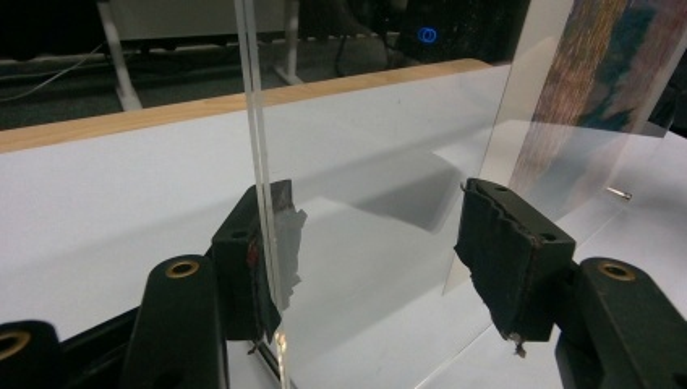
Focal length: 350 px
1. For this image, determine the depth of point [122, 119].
Its depth is about 33 cm.
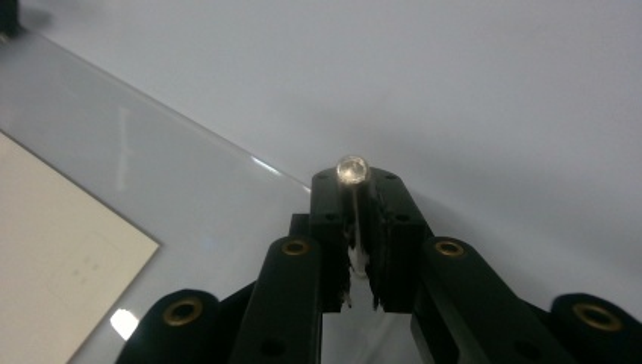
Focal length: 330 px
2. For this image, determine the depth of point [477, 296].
Its depth is about 6 cm.
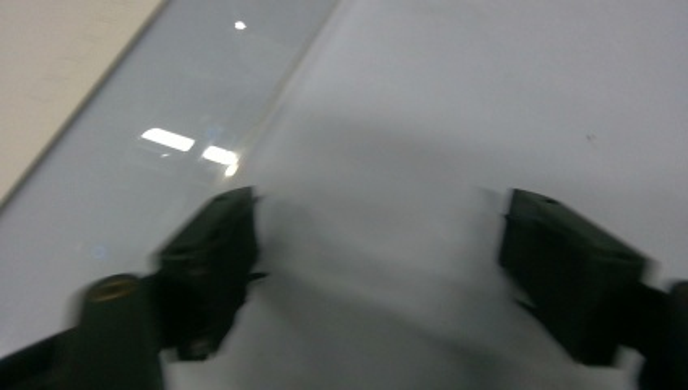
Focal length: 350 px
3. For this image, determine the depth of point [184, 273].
Its depth is about 6 cm.
